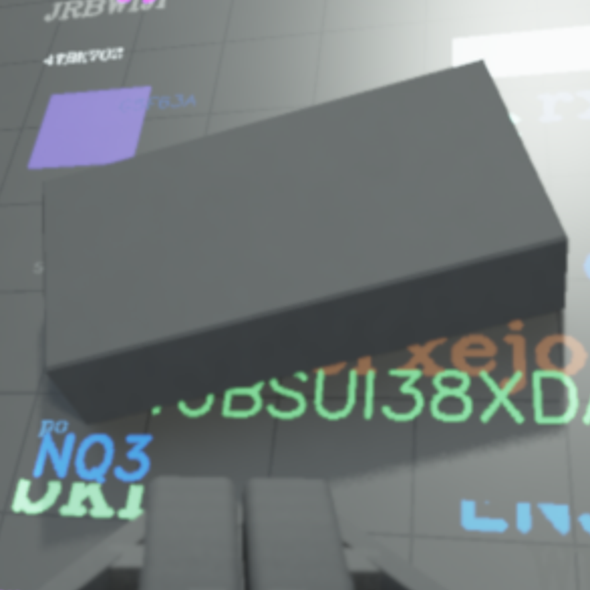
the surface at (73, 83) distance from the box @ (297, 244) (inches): 5
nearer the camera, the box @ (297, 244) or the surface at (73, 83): box @ (297, 244)
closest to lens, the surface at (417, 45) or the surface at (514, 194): surface at (514, 194)
